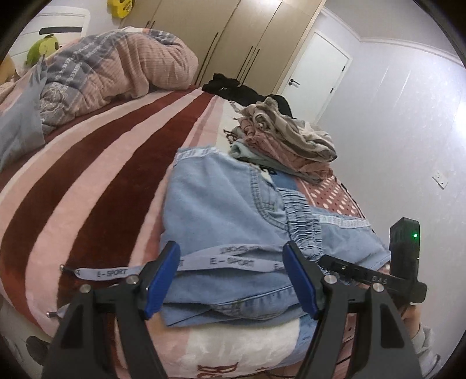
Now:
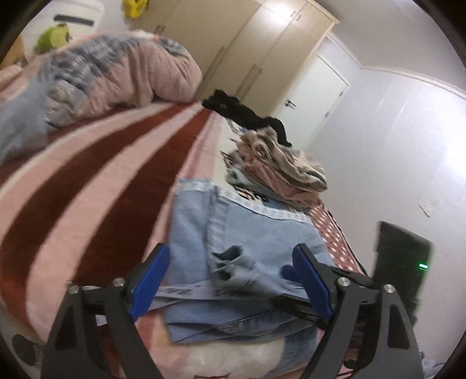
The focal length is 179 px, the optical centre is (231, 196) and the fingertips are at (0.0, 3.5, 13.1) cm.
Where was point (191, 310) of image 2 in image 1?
[185, 287]
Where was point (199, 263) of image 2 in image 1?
[194, 232]
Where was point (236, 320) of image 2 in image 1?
[237, 300]
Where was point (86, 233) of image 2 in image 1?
[81, 217]
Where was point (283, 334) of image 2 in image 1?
[298, 315]
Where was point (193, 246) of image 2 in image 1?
[189, 214]
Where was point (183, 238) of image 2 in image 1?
[177, 206]
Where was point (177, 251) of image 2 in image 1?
[170, 220]
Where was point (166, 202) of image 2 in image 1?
[164, 179]
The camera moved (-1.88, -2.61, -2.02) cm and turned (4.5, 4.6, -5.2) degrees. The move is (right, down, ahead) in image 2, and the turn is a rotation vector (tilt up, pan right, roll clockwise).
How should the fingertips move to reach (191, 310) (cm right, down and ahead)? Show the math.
In image 1: (185, 287)
Lens distortion: significant, but it mostly cancels in the depth
Without the rotation = (185, 287) rotated by (-4.5, -4.6, 5.2) degrees = (157, 303)
Parallax in x = 157 - 191 = -34 px
Pixels from centre = 157 - 231 = -74 px
Depth = (focal length * move right - pixels from centre * move ahead) / parallax = (179 * (-1.88) - (-74) * (-2.02)) / (-34) = (-336.52 - 149.48) / (-34) = -486 / (-34) = 14.3 cm
Right of the camera ≈ -3.9 cm
Down from the camera ≈ 10.9 cm
From the fingertips = (right, down, depth) - fingertips = (-3.9, 10.9, 14.3) - (0.0, 3.5, 13.1) = (-3.9, 7.4, 1.2) cm
Between the fingers? no
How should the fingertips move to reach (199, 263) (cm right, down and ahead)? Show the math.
In image 1: (194, 232)
Lens distortion: small
Without the rotation = (194, 232) rotated by (-4.5, -4.6, 5.2) degrees = (174, 243)
Parallax in x = 174 - 199 = -25 px
Pixels from centre = 174 - 231 = -57 px
Depth = (focal length * move right - pixels from centre * move ahead) / parallax = (179 * (-1.88) - (-57) * (-2.02)) / (-25) = (-336.52 - 115.14) / (-25) = -451.66 / (-25) = 18.1 cm
Right of the camera ≈ -3.4 cm
Down from the camera ≈ 7.1 cm
From the fingertips = (right, down, depth) - fingertips = (-3.4, 7.1, 18.1) - (0.0, 3.5, 13.1) = (-3.4, 3.6, 5.0) cm
Between the fingers? no
